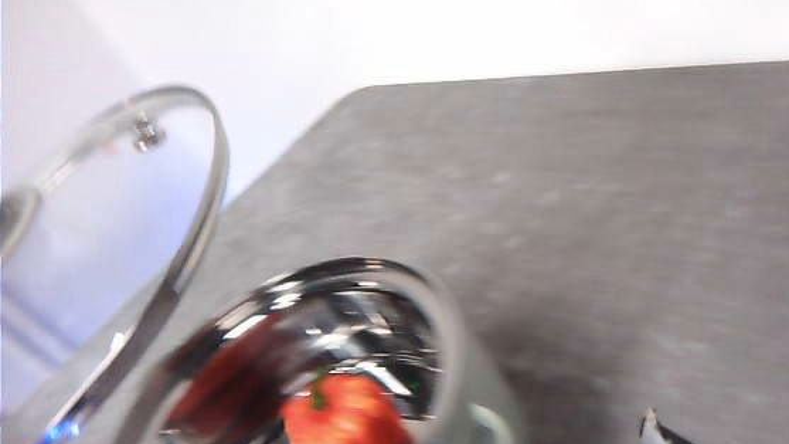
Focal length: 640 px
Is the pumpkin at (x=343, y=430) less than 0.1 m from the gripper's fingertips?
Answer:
no
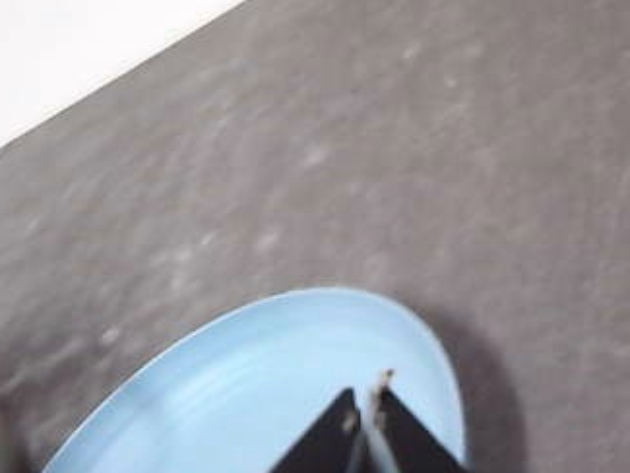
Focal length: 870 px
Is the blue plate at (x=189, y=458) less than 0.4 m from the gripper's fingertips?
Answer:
yes
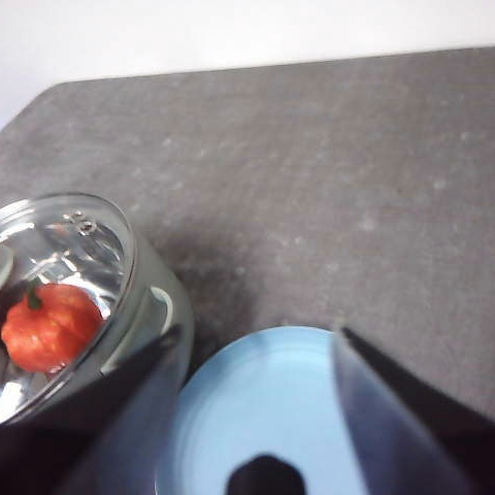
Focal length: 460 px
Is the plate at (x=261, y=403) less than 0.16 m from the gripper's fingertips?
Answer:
no
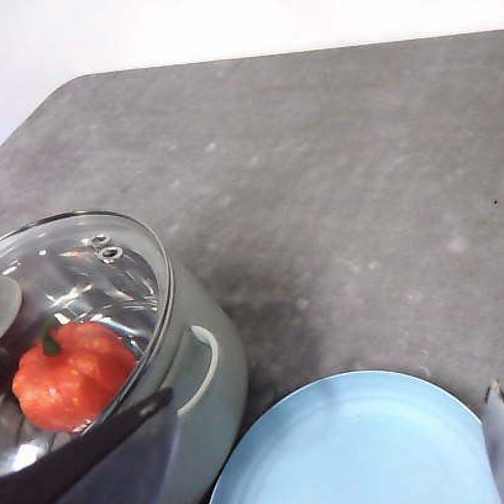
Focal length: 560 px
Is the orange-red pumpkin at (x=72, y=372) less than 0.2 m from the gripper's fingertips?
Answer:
no
